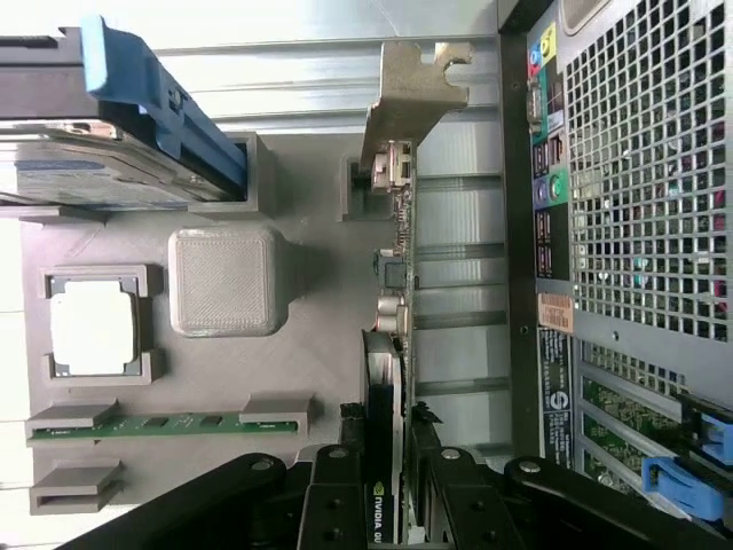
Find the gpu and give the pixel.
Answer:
(394, 241)

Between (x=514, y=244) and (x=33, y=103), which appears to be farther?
(x=514, y=244)

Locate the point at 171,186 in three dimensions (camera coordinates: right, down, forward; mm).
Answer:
(-76, -37, 176)

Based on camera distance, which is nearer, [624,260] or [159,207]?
[624,260]

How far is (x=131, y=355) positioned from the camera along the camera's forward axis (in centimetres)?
23.9

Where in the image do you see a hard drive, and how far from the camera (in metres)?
[103,172], 0.147 metres

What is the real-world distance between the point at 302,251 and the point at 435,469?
176 mm

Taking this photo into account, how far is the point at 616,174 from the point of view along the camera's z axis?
0.172 metres

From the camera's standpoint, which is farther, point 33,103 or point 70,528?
point 70,528

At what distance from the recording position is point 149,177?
159 mm

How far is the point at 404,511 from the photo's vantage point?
0.135 meters

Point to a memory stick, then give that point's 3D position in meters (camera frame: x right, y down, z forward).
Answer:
[159, 426], at (-0.110, 0.078, 0.239)

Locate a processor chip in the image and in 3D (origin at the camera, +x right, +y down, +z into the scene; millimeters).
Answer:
(94, 328), at (-144, 26, 238)

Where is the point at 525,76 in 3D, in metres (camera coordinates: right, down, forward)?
(0.087, -0.111, 0.243)

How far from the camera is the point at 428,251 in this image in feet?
0.871

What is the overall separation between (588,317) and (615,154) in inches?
2.77

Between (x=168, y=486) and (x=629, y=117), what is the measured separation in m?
0.292

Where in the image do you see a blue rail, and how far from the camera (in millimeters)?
(159, 97), 115 millimeters

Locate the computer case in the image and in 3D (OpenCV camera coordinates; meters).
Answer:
[640,196], at (0.098, -0.030, 0.159)

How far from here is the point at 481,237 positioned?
266 millimetres

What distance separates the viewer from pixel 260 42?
256mm

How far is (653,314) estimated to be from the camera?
15.5 centimetres
